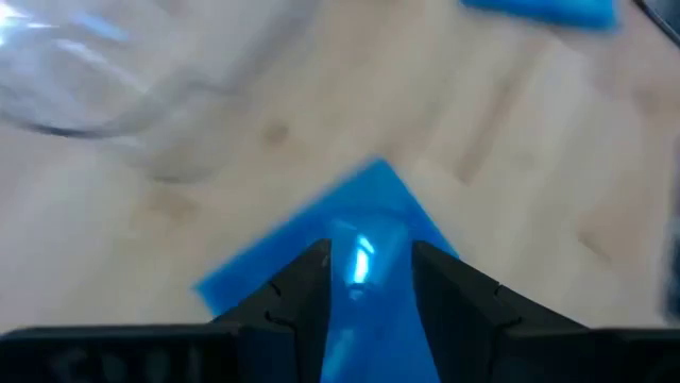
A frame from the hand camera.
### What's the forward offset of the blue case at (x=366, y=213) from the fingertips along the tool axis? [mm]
116 mm from the fingertips.

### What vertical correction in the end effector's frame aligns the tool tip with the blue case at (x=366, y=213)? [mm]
It's 35 mm down.

